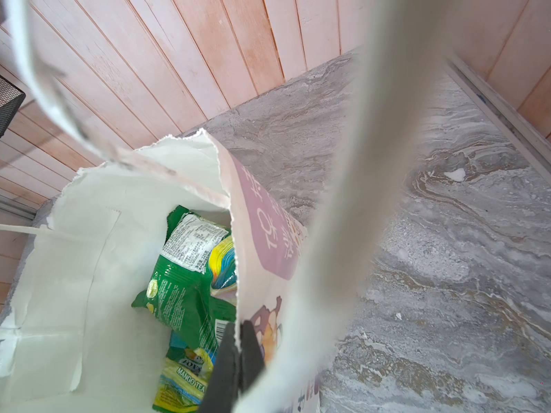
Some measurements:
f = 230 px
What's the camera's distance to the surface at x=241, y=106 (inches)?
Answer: 21.6
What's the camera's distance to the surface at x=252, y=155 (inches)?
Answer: 18.8
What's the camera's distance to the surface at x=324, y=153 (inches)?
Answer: 16.9
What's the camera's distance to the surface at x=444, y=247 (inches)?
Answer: 12.7
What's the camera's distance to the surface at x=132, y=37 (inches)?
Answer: 15.4
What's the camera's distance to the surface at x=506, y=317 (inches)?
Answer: 11.2
